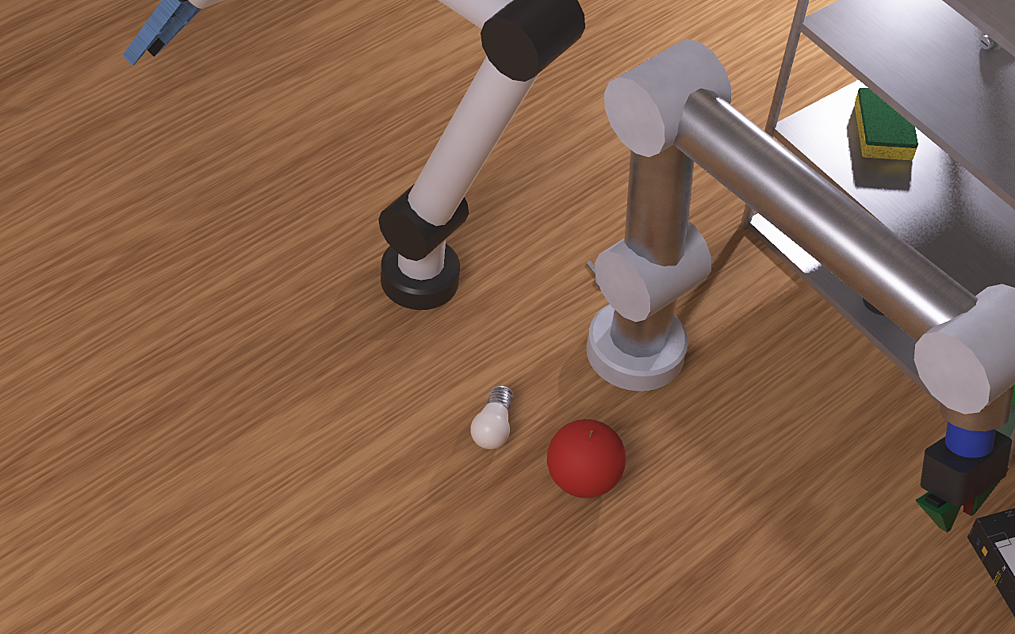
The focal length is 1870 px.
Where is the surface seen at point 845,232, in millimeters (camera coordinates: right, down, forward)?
(316, -79, 1746)

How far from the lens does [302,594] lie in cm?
190.2

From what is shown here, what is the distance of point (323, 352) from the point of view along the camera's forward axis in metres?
2.105

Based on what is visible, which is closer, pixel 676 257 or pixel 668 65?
pixel 668 65

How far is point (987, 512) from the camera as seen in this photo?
6.677 feet

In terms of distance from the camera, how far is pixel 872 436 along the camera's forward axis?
6.857 ft

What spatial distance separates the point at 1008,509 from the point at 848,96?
1.721 feet

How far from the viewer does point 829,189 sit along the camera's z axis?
1769 millimetres

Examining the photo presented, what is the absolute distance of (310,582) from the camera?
1911 mm

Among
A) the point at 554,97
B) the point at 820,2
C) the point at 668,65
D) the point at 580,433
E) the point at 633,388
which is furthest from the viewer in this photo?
the point at 820,2

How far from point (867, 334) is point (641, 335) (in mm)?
296

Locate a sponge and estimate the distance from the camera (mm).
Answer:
[883,128], 2125 mm

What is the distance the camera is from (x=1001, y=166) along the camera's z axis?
1.909 m

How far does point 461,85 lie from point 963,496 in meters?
0.933

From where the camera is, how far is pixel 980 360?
1.662 metres

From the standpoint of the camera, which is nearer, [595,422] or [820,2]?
[595,422]

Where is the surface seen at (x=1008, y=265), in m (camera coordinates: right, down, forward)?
(0.547, -0.056, 2.039)

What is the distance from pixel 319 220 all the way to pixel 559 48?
0.549 m
